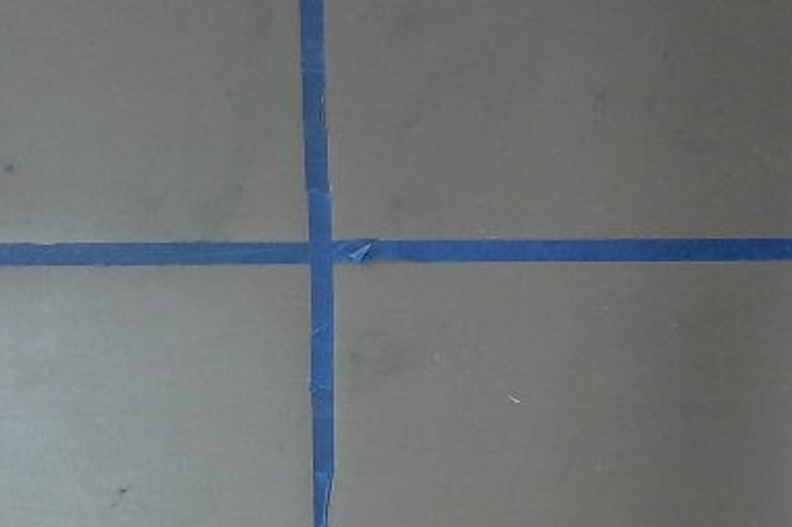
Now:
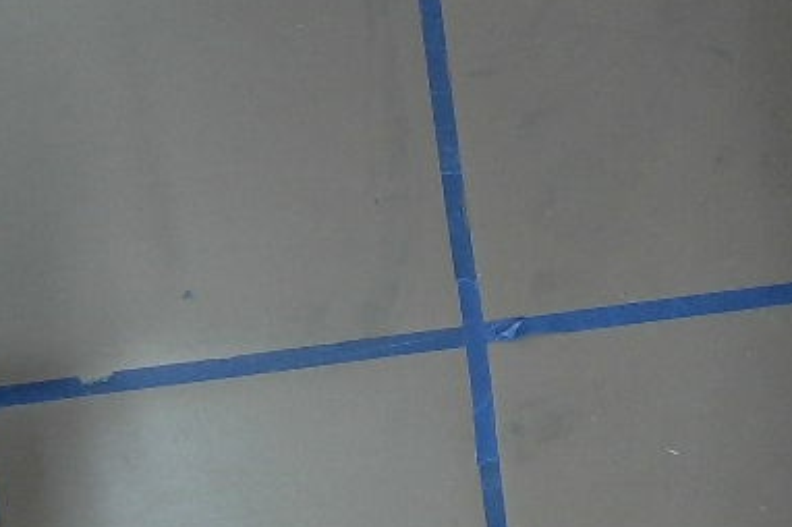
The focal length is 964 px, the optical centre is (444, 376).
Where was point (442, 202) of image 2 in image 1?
[299, 103]
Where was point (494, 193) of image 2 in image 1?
[357, 101]
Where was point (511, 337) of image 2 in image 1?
[359, 259]
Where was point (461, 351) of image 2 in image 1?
[304, 268]
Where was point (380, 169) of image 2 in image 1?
[234, 56]
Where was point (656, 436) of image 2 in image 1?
[499, 382]
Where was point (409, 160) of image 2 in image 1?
[267, 52]
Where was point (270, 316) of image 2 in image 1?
[99, 204]
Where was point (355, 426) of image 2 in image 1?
[183, 334]
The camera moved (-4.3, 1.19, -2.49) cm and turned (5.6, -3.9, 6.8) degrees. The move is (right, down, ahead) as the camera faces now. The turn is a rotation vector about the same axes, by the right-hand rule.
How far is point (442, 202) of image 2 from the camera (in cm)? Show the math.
In image 1: (299, 103)
Lens distortion: small
With the camera's turn undone = (299, 103) rotated by (-5.6, 3.9, -6.8) degrees = (343, 219)
Shift in x = 343 - 442 = -99 px
Pixels from centre = 343 - 444 = -101 px
Depth = (focal length * move right - pixels from centre * move ahead) / shift = (964 * (-4.3) - (-101) * (-2.49)) / (-99) = (-4145.2 - 251.49) / (-99) = -4396.69 / (-99) = 44.4 cm
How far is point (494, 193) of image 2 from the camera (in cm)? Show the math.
In image 1: (357, 101)
Lens distortion: small
With the camera's turn undone = (357, 101) rotated by (-5.6, 3.9, -6.8) degrees = (398, 209)
Shift in x = 398 - 494 = -96 px
Pixels from centre = 398 - 444 = -46 px
Depth = (focal length * move right - pixels from centre * move ahead) / shift = (964 * (-4.3) - (-46) * (-2.49)) / (-96) = (-4145.2 - 114.54) / (-96) = -4259.74 / (-96) = 44.4 cm
